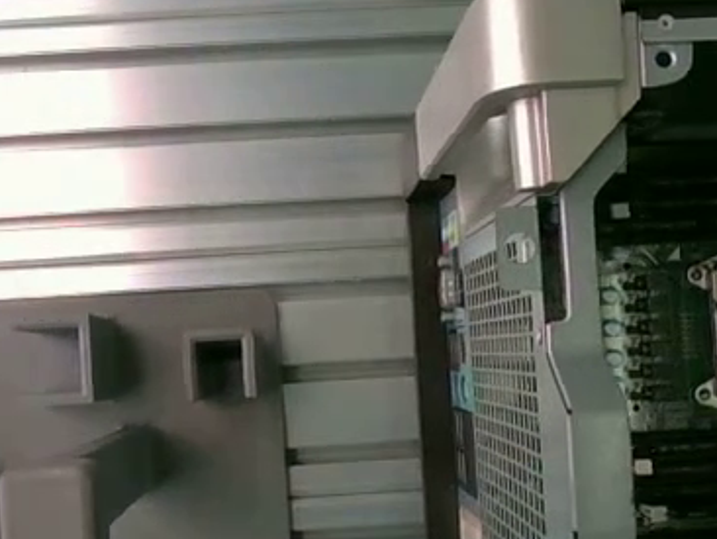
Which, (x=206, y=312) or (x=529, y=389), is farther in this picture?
(x=206, y=312)

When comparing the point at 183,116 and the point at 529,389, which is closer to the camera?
the point at 529,389

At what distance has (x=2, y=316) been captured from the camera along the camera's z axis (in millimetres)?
358

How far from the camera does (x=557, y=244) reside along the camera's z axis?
0.232 metres

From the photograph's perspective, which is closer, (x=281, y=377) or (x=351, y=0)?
(x=281, y=377)

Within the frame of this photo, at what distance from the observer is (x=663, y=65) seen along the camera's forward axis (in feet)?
0.738

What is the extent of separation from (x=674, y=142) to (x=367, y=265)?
155 millimetres

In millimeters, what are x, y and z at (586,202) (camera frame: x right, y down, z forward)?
(66, -19, 232)

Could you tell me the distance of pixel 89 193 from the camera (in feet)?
1.227

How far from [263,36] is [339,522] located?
240 millimetres

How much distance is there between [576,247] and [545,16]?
0.064m

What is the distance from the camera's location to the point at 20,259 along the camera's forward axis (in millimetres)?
368

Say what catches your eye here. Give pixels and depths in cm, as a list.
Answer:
- case wall [527,108]: 22.5 cm

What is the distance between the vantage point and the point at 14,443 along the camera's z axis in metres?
0.351

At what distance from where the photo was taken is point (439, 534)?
352 mm

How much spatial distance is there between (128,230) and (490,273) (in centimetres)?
18.3

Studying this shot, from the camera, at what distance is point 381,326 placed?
0.378 metres

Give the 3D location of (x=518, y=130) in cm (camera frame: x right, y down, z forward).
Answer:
(4.5, -3.9, 22.7)
